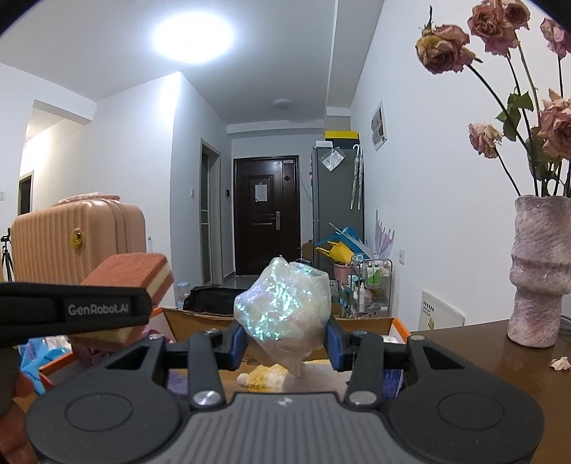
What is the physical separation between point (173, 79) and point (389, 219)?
2.684m

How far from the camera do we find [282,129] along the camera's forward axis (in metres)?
4.117

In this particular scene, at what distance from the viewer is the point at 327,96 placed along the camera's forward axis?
2.939 meters

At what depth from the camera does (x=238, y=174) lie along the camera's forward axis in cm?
449.0

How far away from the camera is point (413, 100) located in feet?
3.869

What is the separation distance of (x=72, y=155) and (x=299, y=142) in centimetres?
361.5

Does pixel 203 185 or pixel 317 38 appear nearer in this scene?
pixel 317 38

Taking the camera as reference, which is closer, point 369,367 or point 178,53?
point 369,367

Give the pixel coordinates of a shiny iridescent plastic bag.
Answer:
(283, 306)

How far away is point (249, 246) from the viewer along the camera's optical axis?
463.2 centimetres

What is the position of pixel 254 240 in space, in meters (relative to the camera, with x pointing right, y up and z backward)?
(-0.552, 0.304, -4.613)

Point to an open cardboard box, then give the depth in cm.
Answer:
(363,323), 31.1 cm

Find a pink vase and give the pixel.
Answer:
(538,271)

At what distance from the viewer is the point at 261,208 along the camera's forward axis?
4534 millimetres

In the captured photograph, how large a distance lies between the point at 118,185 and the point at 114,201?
2.717 metres

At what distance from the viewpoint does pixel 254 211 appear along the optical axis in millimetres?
4549

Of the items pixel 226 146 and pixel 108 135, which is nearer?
pixel 108 135

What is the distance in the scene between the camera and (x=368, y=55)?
1.835 m

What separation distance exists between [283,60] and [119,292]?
120.01 inches

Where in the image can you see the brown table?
(500, 374)

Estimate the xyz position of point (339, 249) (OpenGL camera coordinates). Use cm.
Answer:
(49.6, 7.3, -245.1)
